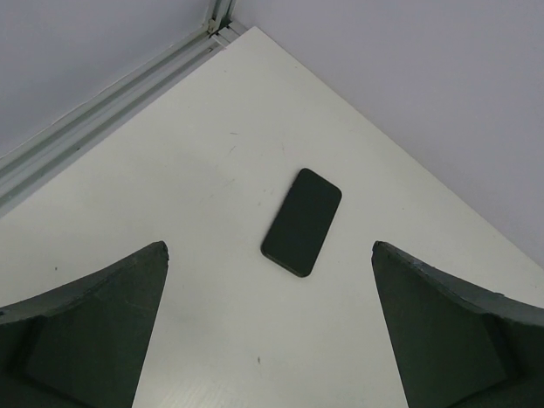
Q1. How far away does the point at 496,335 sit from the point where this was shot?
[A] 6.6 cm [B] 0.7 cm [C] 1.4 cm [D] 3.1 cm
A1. [A]

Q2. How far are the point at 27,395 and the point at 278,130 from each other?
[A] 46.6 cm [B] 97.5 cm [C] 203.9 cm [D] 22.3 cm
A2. [A]

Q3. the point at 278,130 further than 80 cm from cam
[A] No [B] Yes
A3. [A]

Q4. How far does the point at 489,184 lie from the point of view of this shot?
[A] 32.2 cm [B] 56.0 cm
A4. [B]

